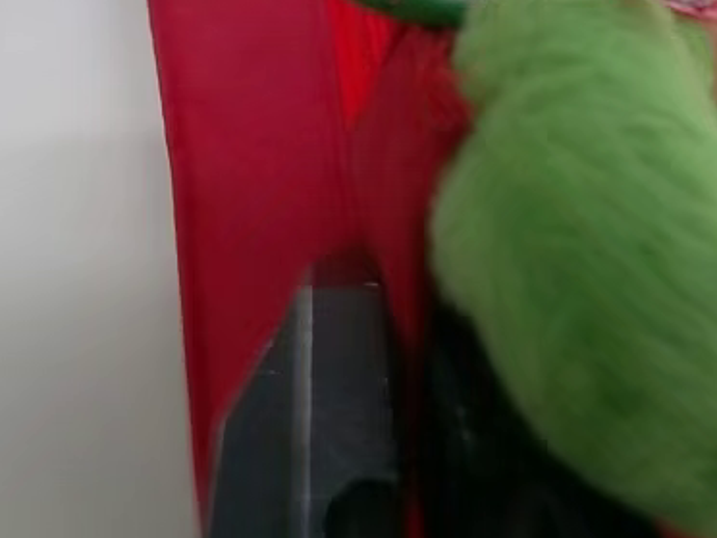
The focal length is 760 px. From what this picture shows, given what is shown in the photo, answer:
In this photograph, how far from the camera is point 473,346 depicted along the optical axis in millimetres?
66

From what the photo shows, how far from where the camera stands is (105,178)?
0.128 meters

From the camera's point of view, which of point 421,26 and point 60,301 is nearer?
point 421,26

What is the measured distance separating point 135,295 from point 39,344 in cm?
1.7

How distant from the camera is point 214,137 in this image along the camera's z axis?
128mm

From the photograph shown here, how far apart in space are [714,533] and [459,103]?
0.131 feet

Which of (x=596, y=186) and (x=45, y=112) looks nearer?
(x=596, y=186)

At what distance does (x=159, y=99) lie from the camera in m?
0.134

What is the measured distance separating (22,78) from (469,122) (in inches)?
3.70

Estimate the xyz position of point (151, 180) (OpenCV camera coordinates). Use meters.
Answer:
(-0.036, -0.016, 0.130)

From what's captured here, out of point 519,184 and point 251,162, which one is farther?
point 251,162

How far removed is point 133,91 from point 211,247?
3.4cm

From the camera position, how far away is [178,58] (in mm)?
133

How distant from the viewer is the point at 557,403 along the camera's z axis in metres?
0.060

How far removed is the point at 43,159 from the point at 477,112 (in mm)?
87

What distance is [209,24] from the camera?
13.4 centimetres

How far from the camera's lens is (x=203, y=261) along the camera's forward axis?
0.123 m

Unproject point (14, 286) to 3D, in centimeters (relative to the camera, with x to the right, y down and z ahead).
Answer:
(-5.6, 0.3, 12.0)

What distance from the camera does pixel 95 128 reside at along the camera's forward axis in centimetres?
12.9

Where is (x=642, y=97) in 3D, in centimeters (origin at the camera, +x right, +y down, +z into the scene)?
(2.2, -1.4, 6.0)
